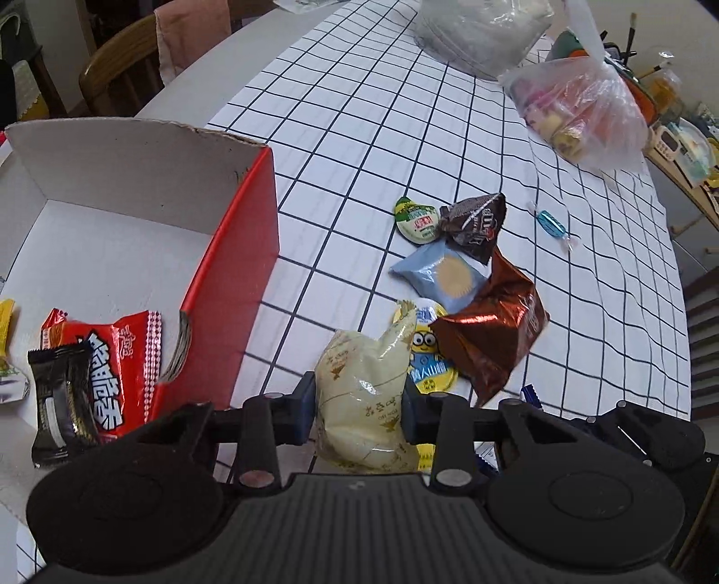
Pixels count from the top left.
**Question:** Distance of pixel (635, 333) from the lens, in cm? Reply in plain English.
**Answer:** The z-distance from the camera to pixel (635, 333) is 28.4 cm.

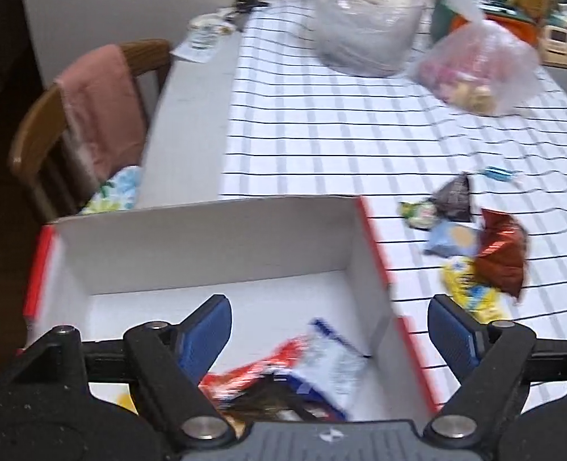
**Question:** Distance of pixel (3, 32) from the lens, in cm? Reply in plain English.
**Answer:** The z-distance from the camera to pixel (3, 32) is 207.5 cm.

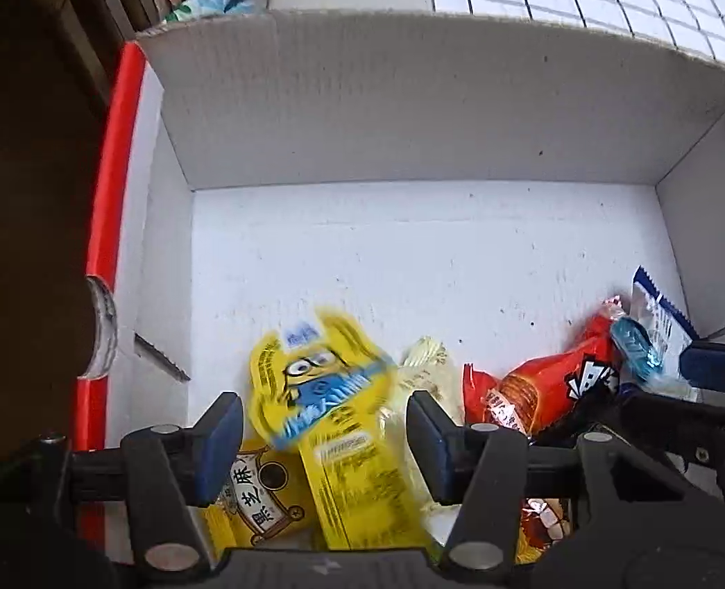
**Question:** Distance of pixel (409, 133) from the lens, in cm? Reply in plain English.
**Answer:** The z-distance from the camera to pixel (409, 133) is 23.0 cm.

